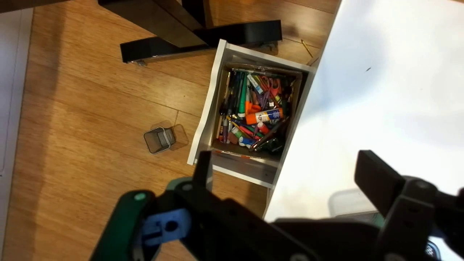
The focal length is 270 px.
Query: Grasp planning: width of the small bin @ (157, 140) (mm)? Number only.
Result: 123
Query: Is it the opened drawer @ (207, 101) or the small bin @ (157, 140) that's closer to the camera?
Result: opened drawer
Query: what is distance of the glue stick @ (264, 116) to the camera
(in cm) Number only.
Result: 73.1
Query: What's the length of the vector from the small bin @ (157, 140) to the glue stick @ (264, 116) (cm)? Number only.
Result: 60.5
